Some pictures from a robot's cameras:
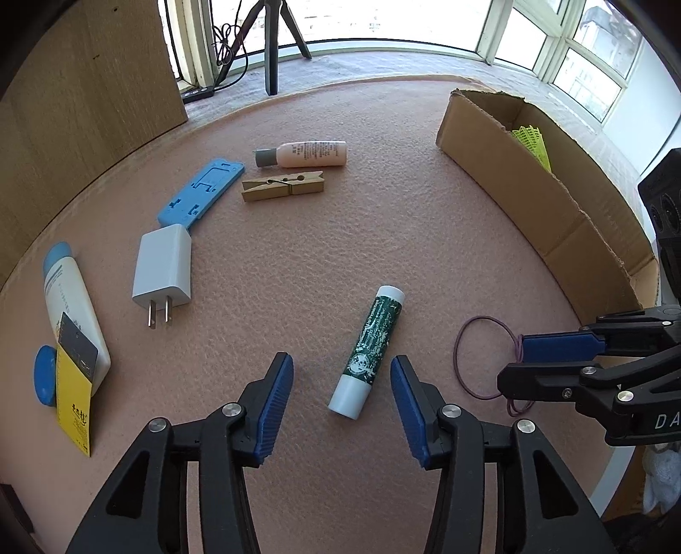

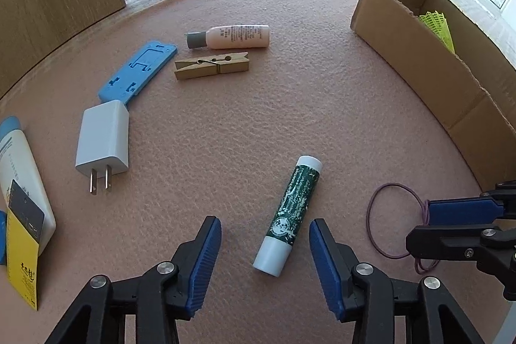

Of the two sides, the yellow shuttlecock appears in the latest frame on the right.
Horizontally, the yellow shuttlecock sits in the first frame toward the right.
